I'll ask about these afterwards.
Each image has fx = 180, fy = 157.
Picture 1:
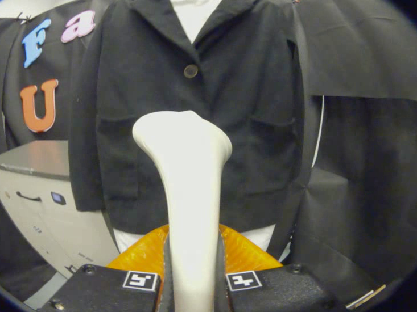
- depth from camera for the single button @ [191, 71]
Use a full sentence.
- The image puts the single button @ [191, 71] at a depth of 0.264m.
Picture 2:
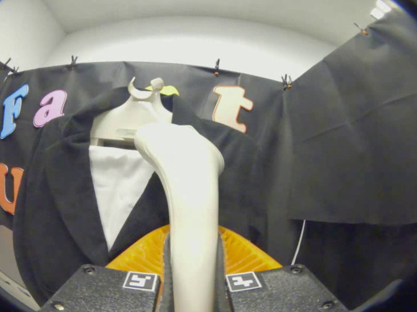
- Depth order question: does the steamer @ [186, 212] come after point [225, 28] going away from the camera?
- no
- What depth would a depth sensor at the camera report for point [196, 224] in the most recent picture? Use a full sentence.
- Looking through the camera, point [196, 224] in the most recent picture is about 0.108m away.
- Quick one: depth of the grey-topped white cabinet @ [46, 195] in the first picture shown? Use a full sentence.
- The depth of the grey-topped white cabinet @ [46, 195] in the first picture shown is 0.307m.
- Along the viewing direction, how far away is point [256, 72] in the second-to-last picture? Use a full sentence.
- Point [256, 72] in the second-to-last picture lies at roughly 0.284m from the camera.
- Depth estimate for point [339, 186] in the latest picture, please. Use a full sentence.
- The distance between the lens and point [339, 186] in the latest picture is 0.462m.
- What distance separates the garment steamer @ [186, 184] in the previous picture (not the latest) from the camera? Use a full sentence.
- The garment steamer @ [186, 184] in the previous picture (not the latest) is at a depth of 0.122m.
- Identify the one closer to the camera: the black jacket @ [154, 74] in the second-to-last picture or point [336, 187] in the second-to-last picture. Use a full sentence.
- The nearer to the camera, of the black jacket @ [154, 74] in the second-to-last picture and point [336, 187] in the second-to-last picture, is the black jacket @ [154, 74] in the second-to-last picture.
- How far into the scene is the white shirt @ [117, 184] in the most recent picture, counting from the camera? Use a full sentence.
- Along the camera's viewing axis, the white shirt @ [117, 184] in the most recent picture is 0.216m out.
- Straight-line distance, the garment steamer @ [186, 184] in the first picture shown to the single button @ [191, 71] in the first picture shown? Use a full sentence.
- The segment joining the garment steamer @ [186, 184] in the first picture shown and the single button @ [191, 71] in the first picture shown has a length of 0.229m.
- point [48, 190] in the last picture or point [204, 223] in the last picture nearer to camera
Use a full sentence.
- Comparing how far point [48, 190] in the last picture and point [204, 223] in the last picture are from the camera, the nearer is point [204, 223] in the last picture.
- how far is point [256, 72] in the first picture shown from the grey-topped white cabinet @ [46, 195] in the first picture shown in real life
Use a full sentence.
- The 3D distance between the grey-topped white cabinet @ [46, 195] in the first picture shown and point [256, 72] in the first picture shown comes to 0.562m.
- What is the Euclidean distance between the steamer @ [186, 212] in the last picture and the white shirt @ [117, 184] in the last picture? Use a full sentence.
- The 3D distance between the steamer @ [186, 212] in the last picture and the white shirt @ [117, 184] in the last picture comes to 0.147m.
